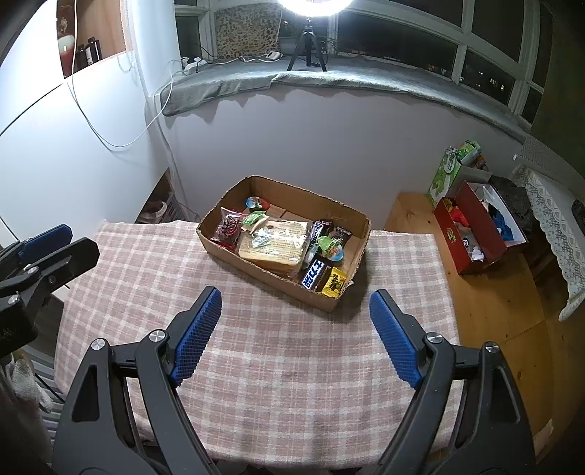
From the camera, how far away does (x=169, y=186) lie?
0.877m

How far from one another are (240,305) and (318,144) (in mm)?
602

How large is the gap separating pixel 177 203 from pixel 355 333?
0.947 m

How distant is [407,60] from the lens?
0.980 meters

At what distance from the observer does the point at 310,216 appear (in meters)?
0.437

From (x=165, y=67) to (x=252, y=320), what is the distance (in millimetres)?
937

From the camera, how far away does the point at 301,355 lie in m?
0.288

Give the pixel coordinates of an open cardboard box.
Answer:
(234,251)

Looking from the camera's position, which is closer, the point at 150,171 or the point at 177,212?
the point at 150,171

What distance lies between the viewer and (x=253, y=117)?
66.4 centimetres

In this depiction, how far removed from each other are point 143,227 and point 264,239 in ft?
1.003

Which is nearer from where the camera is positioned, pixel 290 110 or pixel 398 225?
pixel 290 110

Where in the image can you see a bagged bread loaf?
(274, 244)

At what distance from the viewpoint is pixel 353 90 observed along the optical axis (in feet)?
1.887

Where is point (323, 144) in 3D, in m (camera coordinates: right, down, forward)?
(0.101, -0.299, 0.735)

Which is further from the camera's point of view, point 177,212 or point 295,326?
point 177,212

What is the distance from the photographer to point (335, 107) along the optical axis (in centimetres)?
62.7

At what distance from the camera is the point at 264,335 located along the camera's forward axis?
1.012 feet

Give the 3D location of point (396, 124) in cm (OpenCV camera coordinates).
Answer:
(34.8, -36.0, 64.7)
